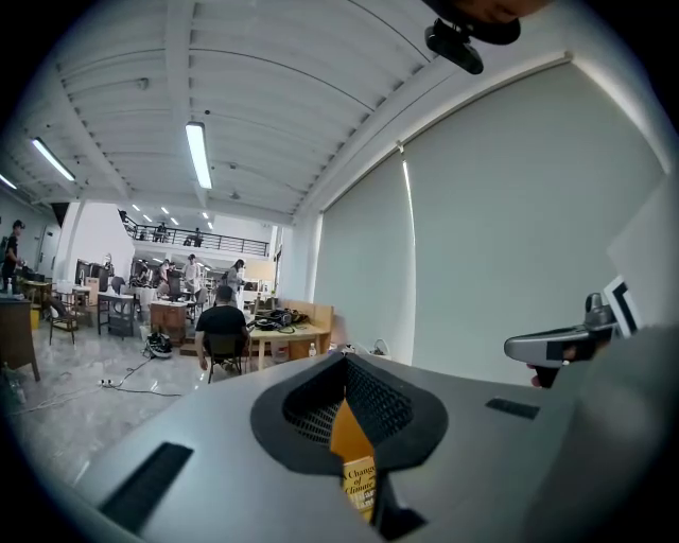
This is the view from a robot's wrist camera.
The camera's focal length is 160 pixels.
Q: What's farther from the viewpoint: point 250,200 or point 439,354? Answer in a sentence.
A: Comparing point 439,354 and point 250,200, the more distant object is point 250,200.
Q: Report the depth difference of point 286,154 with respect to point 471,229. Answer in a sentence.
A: From the viewpoint, point 286,154 is farther than point 471,229 by approximately 0.90 m.
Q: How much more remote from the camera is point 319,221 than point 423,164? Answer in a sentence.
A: In this image, point 319,221 is behind point 423,164 by roughly 1.50 m.
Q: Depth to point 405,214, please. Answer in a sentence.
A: Seen from the camera, point 405,214 lies at a depth of 1.21 m.
